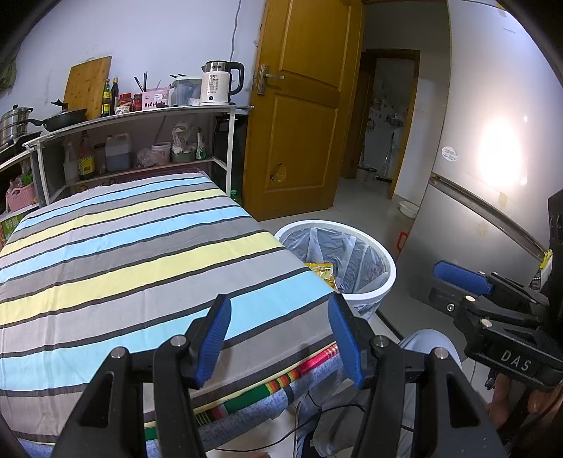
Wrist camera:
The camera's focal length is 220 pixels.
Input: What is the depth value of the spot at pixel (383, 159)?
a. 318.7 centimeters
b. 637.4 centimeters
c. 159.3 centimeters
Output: a
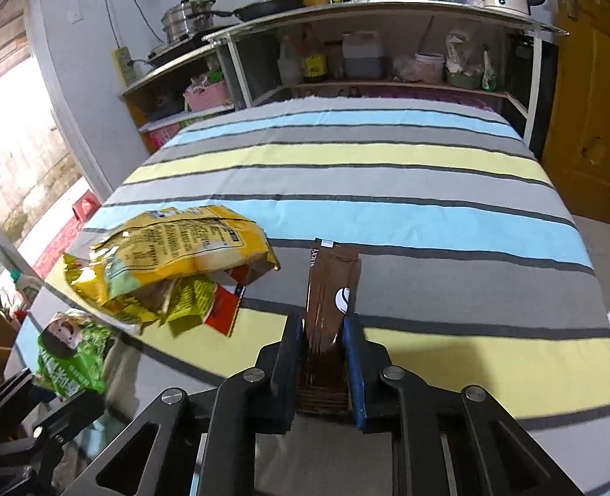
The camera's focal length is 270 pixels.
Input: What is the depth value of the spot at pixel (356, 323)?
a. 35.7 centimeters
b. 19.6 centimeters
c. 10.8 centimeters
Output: c
